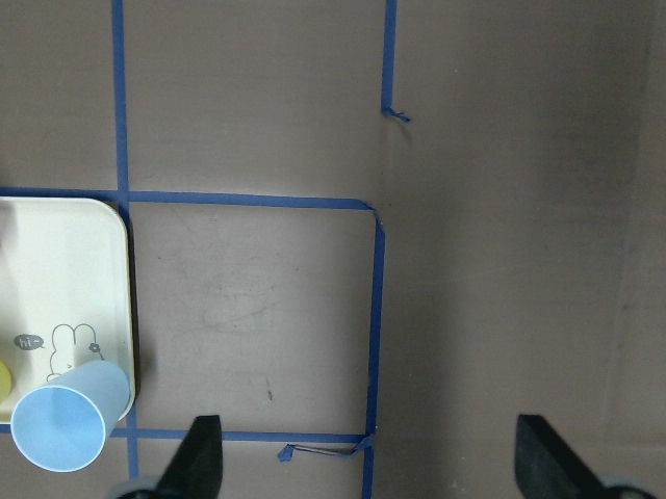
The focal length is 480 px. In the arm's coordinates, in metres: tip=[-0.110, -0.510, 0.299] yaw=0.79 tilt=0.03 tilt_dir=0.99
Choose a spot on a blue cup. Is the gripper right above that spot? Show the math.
Blue cup: pixel (63, 421)
Where the gripper would land: (342, 277)
Error right in the picture ≈ -0.262 m
Error up in the picture ≈ -0.125 m
Picture right, in the arm's axes = (cos(yaw), sin(yaw)) = (cos(0.79), sin(0.79)) = (0.704, 0.710)
Picture up, in the arm's axes = (-sin(yaw), cos(yaw)) = (-0.710, 0.704)
Move = error right · picture right + error up · picture up = -0.262 · (0.704, 0.710) + (-0.125) · (-0.710, 0.704) = (-0.096, -0.274) m
New position = tip + move = (-0.110, -0.510) + (-0.096, -0.274) = (-0.206, -0.784) m
Distance to move = √((-0.096)² + (-0.274)²) = 0.290 m
Lined up (within 0.02 m)? 0.290 ≥ 0.02, so no
